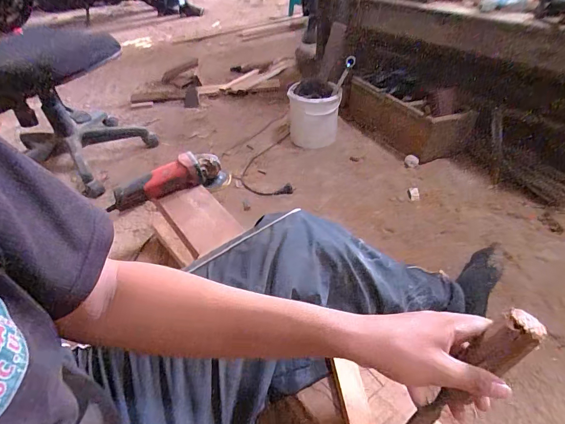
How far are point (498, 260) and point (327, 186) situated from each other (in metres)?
0.505

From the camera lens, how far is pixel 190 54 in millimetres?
2364

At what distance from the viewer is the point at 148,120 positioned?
174.6 centimetres

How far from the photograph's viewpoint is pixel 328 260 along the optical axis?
0.516 m

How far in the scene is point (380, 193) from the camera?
1.084m

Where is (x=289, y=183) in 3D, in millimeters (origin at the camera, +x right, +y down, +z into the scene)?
(21, -90, 1141)

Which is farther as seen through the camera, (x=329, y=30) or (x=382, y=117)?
(x=329, y=30)

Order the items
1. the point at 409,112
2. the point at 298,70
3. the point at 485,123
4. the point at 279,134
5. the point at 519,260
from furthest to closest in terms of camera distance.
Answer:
the point at 298,70
the point at 279,134
the point at 409,112
the point at 485,123
the point at 519,260

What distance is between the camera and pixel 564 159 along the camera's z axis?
0.988 m

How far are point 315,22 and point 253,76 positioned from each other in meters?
0.415

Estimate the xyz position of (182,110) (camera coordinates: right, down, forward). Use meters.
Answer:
(-0.479, -0.484, 1.701)

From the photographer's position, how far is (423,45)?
1102 millimetres

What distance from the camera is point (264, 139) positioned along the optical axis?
52.97 inches

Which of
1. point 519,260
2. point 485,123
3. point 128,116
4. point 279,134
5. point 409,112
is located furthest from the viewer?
point 128,116

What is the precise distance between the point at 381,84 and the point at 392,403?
105.2 centimetres

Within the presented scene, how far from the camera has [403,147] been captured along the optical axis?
1201mm

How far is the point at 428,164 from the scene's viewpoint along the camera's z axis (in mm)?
1155

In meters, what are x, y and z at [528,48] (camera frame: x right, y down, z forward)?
(0.650, -0.432, 0.941)

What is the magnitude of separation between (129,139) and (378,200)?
1.004 meters

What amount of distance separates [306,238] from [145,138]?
117.0cm

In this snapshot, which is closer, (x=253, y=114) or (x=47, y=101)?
(x=47, y=101)

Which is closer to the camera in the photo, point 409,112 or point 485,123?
point 485,123

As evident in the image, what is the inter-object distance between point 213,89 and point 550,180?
4.868 ft
